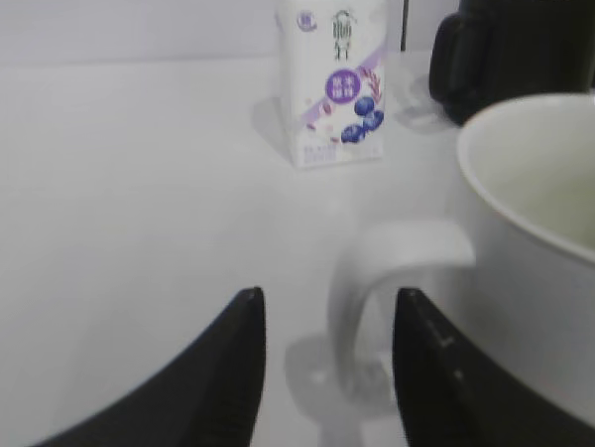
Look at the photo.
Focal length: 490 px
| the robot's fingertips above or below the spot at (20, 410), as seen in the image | above |
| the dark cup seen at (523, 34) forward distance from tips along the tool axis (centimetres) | 18.7 |
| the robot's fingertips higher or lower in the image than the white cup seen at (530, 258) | lower |
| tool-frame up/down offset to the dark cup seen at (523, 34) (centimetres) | up by 6.0 |
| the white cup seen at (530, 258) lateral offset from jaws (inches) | right by 1.6 |
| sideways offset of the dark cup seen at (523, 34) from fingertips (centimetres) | right by 11.0 |
